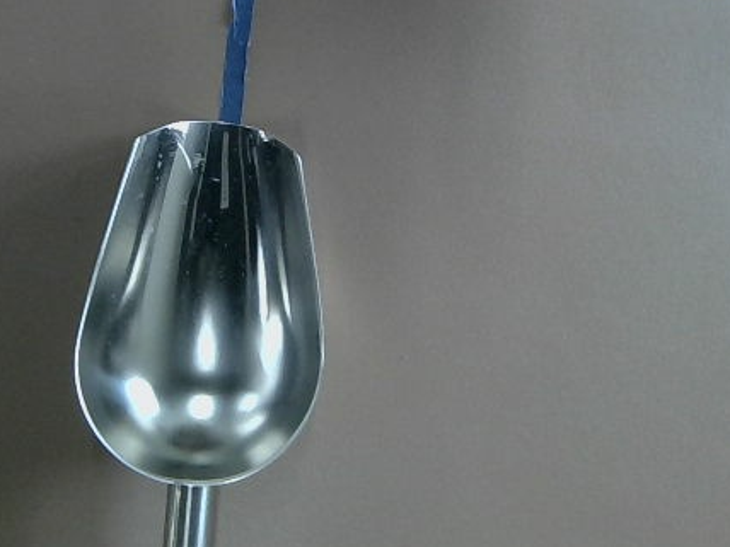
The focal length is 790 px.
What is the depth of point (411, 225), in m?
0.354
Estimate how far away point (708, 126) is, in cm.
35.8
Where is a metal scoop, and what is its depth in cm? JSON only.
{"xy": [198, 346], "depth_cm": 32.0}
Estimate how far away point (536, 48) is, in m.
0.354
